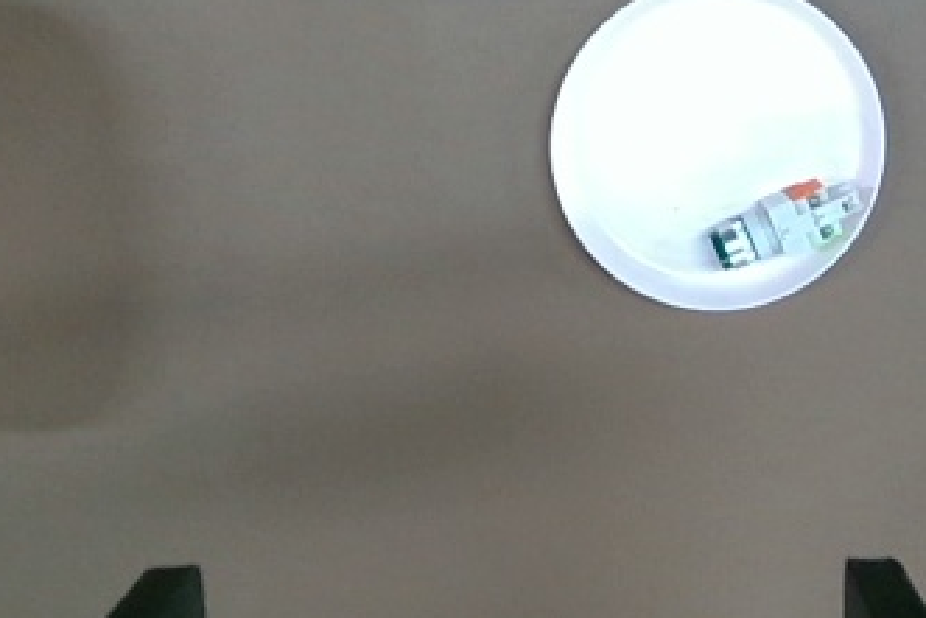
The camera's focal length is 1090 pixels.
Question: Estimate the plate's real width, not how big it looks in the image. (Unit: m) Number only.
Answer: 0.185

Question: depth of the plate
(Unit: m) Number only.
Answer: 0.609

